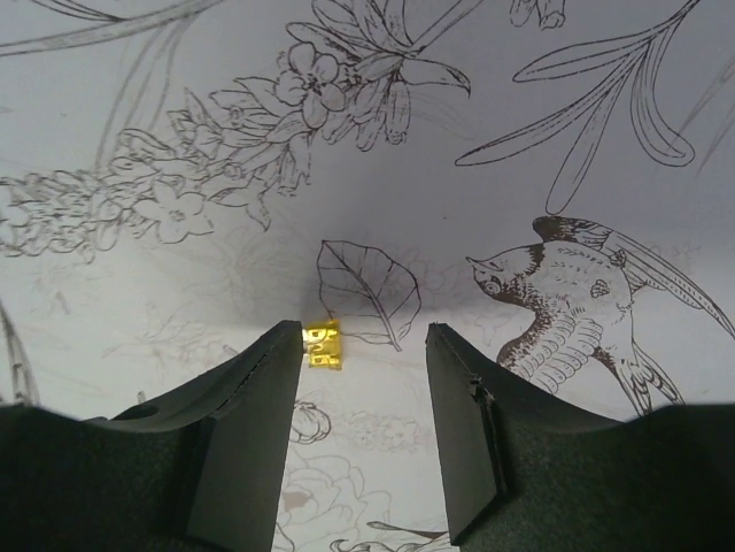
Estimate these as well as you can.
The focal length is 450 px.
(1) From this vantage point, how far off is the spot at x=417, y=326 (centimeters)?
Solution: 16.4cm.
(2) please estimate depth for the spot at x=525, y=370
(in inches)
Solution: 7.0in.
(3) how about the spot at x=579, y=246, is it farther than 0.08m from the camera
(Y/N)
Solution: Y.
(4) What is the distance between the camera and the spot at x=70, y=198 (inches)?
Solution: 5.2in.
